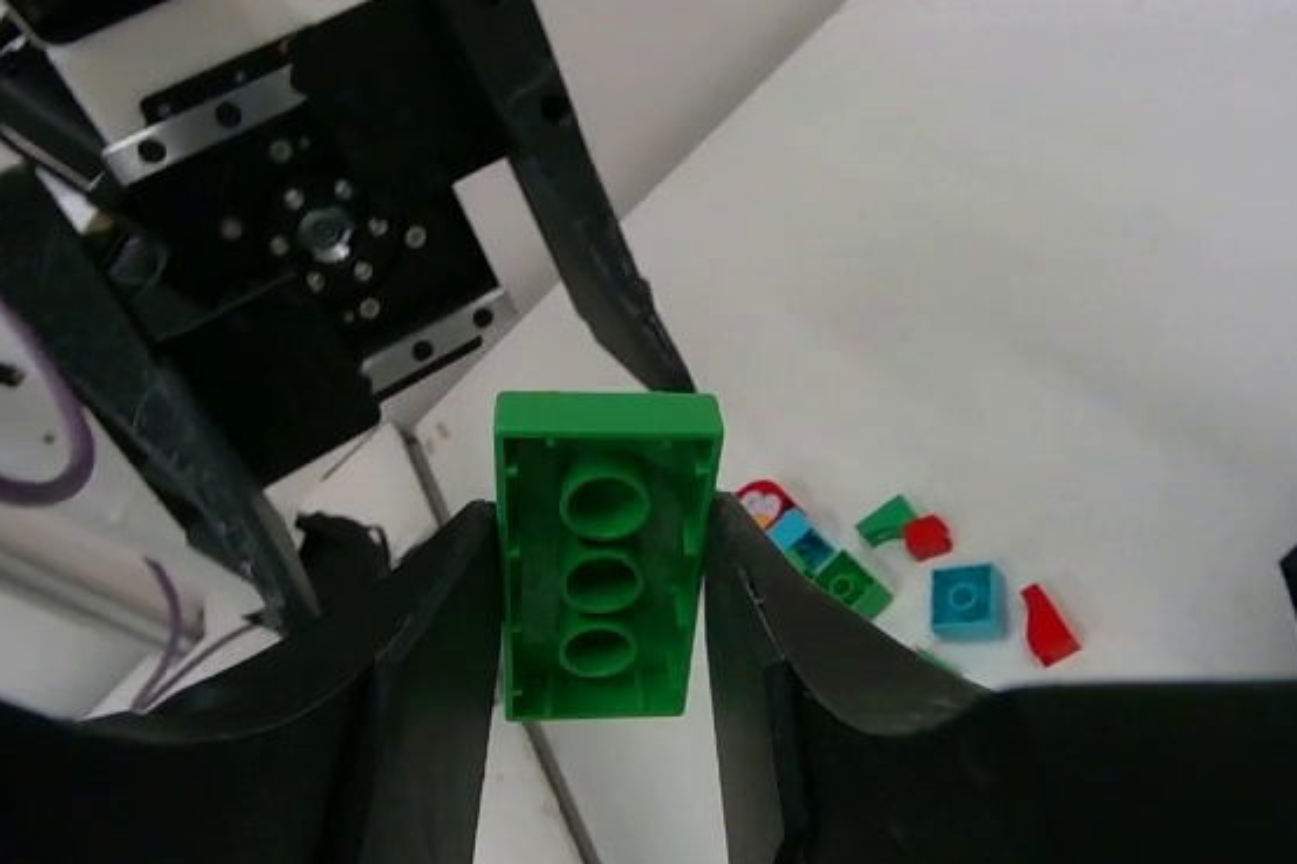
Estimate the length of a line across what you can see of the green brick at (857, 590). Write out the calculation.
True span ≈ 3.8 cm
Edges: (827, 564), (882, 612)
Span in pixels = sqrt((882 - 827)^2 + (612 - 564)^2) = 73 px
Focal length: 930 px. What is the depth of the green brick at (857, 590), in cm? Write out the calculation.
Depth = focal length * true span / span in pixels = 930 * 3.8 / 73 = 48.4 cm
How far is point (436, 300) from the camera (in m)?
0.270
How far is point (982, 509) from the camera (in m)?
0.492
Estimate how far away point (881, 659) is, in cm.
8.1
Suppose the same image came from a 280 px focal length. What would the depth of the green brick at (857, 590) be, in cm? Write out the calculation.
Depth = focal length * true span / span in pixels = 280 * 3.8 / 73 = 14.6 cm
